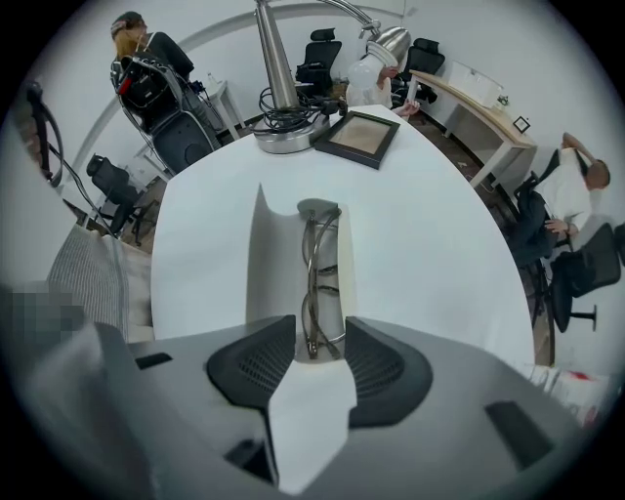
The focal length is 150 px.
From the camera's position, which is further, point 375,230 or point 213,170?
point 213,170

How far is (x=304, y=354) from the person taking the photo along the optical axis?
0.423 feet

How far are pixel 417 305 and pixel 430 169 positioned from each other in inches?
8.46

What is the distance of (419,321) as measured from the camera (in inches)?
4.95

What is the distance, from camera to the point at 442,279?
0.447ft

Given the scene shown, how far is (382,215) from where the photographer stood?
0.567 feet

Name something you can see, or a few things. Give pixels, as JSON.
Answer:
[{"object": "metal-framed glasses", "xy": [320, 279]}, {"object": "open white glasses case", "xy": [264, 263]}]

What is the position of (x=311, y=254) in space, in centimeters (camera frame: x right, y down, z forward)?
(-0.6, 0.9, 16.0)

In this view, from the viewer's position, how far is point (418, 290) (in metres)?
0.137

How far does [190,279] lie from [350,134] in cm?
34.8

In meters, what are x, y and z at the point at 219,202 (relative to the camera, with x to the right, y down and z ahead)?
(-0.159, -0.072, 0.208)

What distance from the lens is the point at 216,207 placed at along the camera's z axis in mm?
206

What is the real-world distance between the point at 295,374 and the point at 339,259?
128 mm

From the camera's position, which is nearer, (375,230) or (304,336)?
(304,336)

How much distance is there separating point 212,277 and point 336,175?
0.735 ft

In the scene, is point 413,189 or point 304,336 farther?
point 413,189

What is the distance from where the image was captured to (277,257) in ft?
0.549

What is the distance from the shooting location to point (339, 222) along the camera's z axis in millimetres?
162
